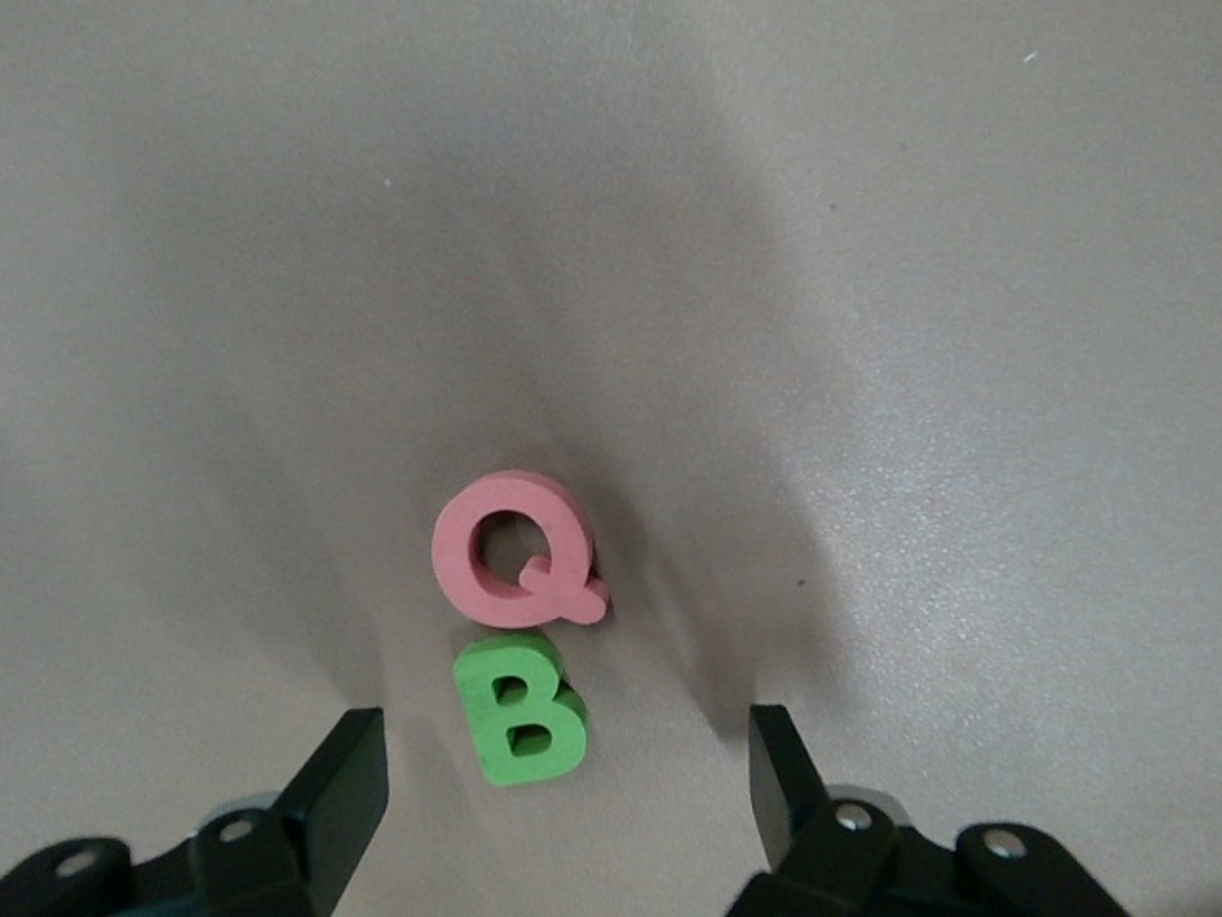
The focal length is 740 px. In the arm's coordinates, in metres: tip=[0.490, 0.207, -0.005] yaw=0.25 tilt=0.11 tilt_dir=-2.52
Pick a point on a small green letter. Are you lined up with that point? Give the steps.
Small green letter: at (527, 721)
Where the gripper would land: (566, 730)
Error right in the picture: about -0.008 m
Error up in the picture: about 0.006 m
Picture right, in the arm's axes = (cos(yaw), sin(yaw)) = (cos(0.25), sin(0.25)) = (0.969, 0.247)
Picture up, in the arm's axes = (-sin(yaw), cos(yaw)) = (-0.247, 0.969)
Move = error right * picture right + error up * picture up = -0.008 * (0.969, 0.247) + 0.006 * (-0.247, 0.969) = (-0.009, 0.004) m
Target = tip + move = (0.490, 0.207) + (-0.009, 0.004) = (0.481, 0.211) m
Distance to move = sqrt((-0.009)^2 + 0.004^2) = 0.010 m
Lined up (within 0.02 m)? 0.010 < 0.02, so yes
